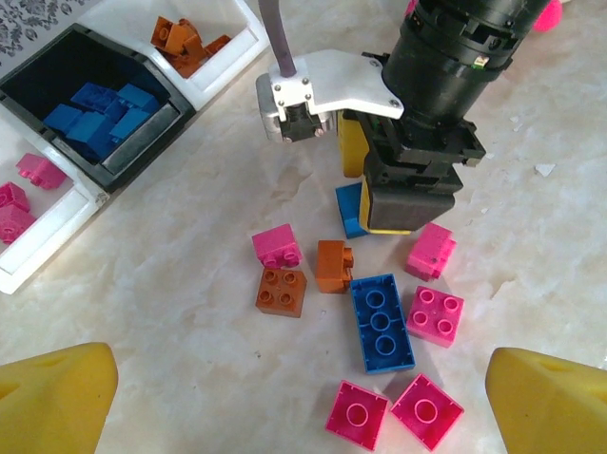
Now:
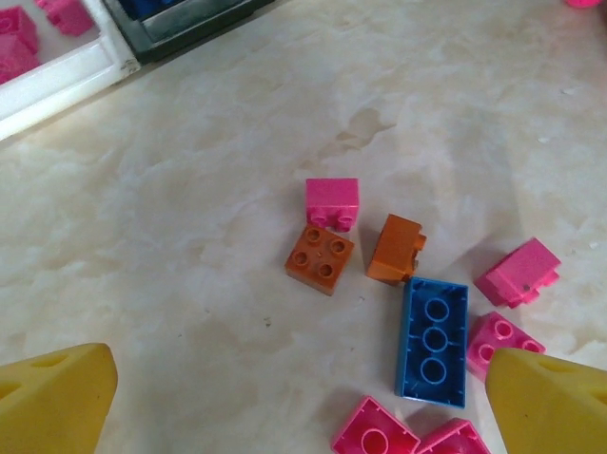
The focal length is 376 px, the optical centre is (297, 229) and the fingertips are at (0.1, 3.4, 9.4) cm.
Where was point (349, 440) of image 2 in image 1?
[337, 418]
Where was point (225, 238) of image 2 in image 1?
[209, 301]
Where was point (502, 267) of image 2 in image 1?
[413, 251]
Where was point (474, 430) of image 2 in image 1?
[426, 378]
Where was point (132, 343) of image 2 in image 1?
[159, 406]
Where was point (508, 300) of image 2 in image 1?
[430, 274]
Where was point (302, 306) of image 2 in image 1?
[280, 333]
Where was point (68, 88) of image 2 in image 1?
[61, 229]
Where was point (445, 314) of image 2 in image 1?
[382, 300]
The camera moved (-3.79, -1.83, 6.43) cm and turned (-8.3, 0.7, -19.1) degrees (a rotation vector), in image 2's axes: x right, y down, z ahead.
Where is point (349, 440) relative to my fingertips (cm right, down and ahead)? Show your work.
In image 1: (337, 418)
Lens distortion: small
Corrected for the turn = (337, 418) rotated by (8.3, -0.7, 19.1) degrees = (279, 357)
Parallax in y = 357 - 440 = -83 px
Pixels from centre = 357 - 229 = 128 px
Depth = (focal length * move down - pixels from centre * move ahead) / parallax = (376 * (-1.83) - 128 * 6.43) / (-83) = (-688.08 - 823.04) / (-83) = -1511.12 / (-83) = 18.2 cm
Right of the camera: about 2.6 cm
Down from the camera: about 10.4 cm
From the fingertips = (right, down, depth) - fingertips = (2.6, 10.4, 18.2) - (0.1, 3.4, 9.4) = (2.5, 7.0, 8.8) cm
Is that point where the fingertips would close? no
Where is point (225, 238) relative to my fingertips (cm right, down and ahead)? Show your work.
In image 1: (209, 301)
Lens distortion: small, but the shift is too small to rely on once the turn is undone
Depth: about 24.9 cm
Right of the camera = (x - centre x) * depth / focal length = (225 - 297) * 24.9 / 376 = -4.8 cm
Down from the camera = (y - centre y) * depth / focal length = (238 - 229) * 24.9 / 376 = 0.6 cm
From the fingertips = (right, down, depth) - fingertips = (-4.8, 0.6, 24.9) - (0.1, 3.4, 9.4) = (-4.9, -2.8, 15.5) cm
Is that point where the fingertips would close? no
